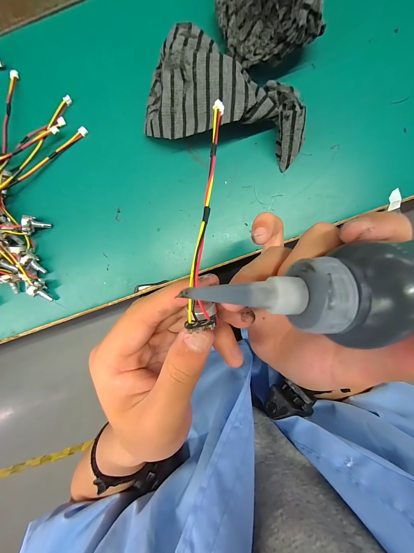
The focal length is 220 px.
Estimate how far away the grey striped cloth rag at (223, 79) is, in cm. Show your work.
Edge pixels: (152, 76), (305, 116)
Actual size ~ 15.1 cm
Apparent size = sqrt((305 - 152)**2 + (116 - 76)**2) = 158 px
Depth = focal length * actual size / apparent size = 220 * 15.1 / 158 = 21.0 cm
